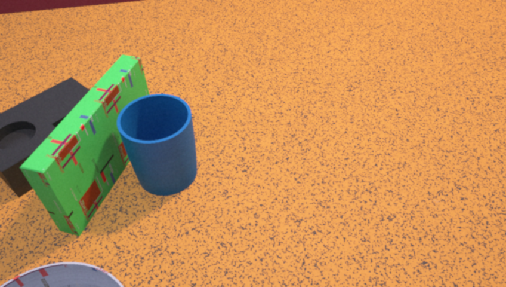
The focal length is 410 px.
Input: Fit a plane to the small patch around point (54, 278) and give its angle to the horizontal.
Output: approx. 87 degrees
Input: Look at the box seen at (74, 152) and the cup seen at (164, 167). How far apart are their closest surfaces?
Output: approx. 1.1 cm
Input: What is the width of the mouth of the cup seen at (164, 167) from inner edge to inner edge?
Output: approx. 5.4 cm
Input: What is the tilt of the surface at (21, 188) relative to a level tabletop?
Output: approx. 90 degrees
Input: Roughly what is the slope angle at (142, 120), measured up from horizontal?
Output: approx. 89 degrees
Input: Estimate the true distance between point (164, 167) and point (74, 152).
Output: approx. 6.8 cm
